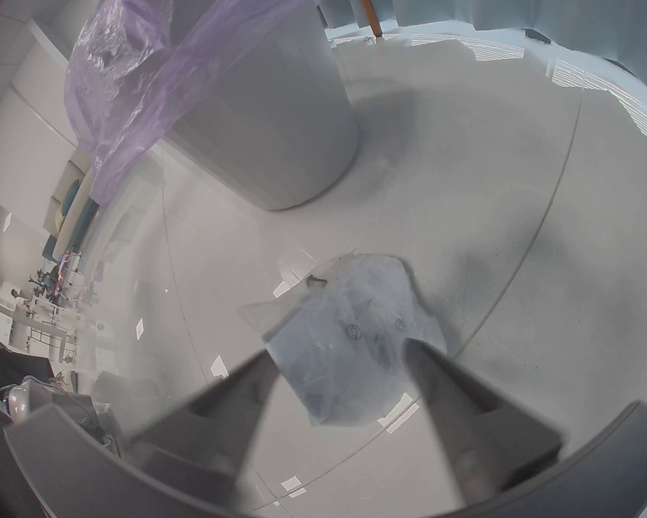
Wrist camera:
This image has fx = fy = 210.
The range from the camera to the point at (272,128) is fourteen centimetres.
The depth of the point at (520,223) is twelve centimetres.
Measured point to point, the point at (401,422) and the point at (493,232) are sixteen centimetres apart.
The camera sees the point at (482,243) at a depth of fourteen centimetres.
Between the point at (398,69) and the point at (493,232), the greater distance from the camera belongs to the point at (398,69).
